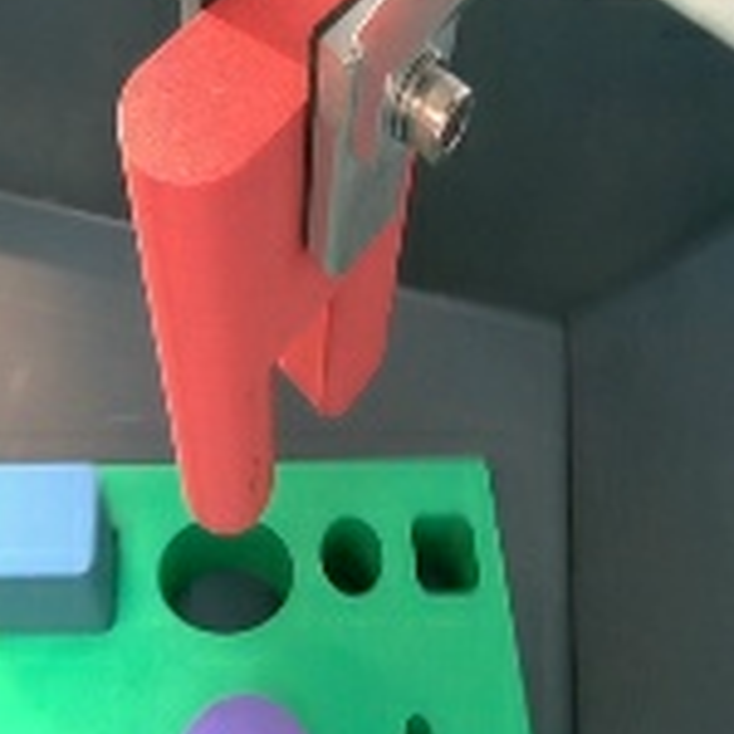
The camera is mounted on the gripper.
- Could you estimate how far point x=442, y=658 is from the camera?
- Roughly 31.6 centimeters.
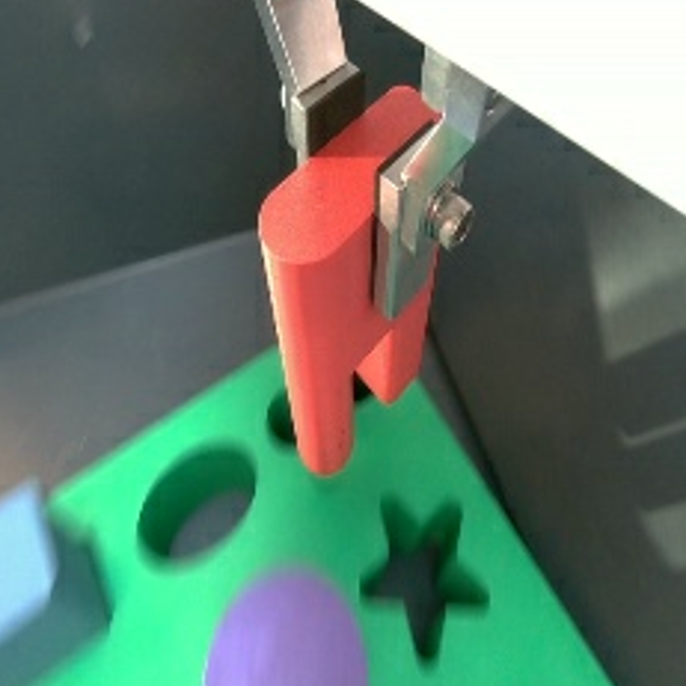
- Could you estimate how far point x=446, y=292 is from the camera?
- Roughly 31.1 centimeters.
